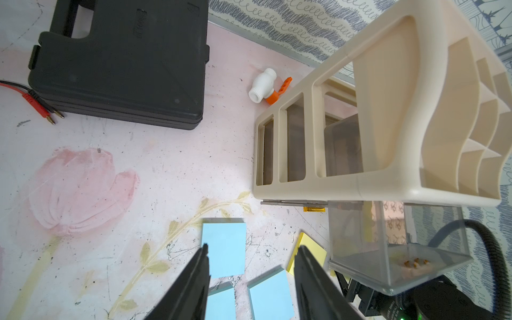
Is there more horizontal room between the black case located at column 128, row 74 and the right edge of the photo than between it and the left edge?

yes

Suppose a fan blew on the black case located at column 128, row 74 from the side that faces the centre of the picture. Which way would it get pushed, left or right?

left

